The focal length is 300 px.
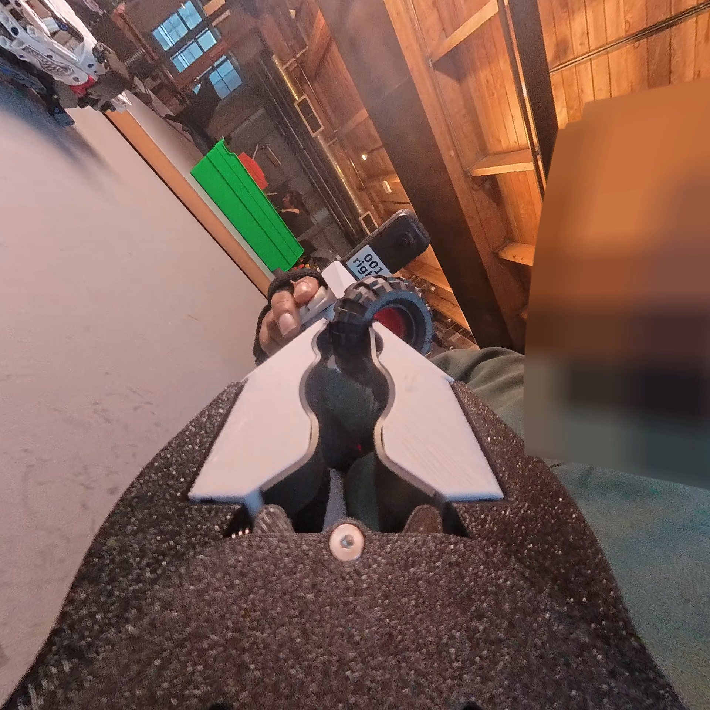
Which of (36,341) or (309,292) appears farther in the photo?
(309,292)

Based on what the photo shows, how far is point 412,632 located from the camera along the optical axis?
4.2 cm

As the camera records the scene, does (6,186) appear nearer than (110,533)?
No

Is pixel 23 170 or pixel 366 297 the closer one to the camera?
pixel 366 297

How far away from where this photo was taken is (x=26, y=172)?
0.22 m

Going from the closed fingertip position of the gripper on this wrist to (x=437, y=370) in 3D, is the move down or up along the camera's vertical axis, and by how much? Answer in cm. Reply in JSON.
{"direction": "down", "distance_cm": 2.0}

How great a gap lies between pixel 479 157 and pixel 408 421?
476.7 cm

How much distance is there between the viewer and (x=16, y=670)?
3.16 inches

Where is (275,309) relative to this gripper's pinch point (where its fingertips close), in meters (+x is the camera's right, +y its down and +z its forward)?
(-0.064, -0.022, 0.086)

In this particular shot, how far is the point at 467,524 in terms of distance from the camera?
0.194 ft

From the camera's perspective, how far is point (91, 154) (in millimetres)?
339

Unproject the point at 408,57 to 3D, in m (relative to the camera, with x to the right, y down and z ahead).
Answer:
(0.571, -3.161, 3.161)

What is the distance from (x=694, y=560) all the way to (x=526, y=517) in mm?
253

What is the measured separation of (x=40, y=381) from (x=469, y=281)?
5.19 metres

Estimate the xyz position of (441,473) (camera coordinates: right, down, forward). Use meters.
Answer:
(0.020, 0.027, 0.068)

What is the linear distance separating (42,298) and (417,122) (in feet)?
14.65

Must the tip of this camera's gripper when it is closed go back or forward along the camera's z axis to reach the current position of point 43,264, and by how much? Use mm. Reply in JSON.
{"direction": "forward", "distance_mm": 25}

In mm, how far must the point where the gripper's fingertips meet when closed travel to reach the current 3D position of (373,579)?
116

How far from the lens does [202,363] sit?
0.26 metres

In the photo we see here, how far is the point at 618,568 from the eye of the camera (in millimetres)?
208

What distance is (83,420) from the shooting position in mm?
139

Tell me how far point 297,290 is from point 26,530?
0.626 feet

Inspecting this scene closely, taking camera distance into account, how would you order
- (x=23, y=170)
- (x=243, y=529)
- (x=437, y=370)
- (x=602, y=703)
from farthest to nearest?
(x=23, y=170), (x=437, y=370), (x=243, y=529), (x=602, y=703)

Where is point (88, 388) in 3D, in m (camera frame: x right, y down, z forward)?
(-0.136, 0.017, 0.151)

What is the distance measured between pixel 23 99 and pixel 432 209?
452.7cm

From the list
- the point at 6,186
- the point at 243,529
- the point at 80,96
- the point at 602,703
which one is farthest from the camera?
the point at 80,96

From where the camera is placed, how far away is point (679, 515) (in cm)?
21.6
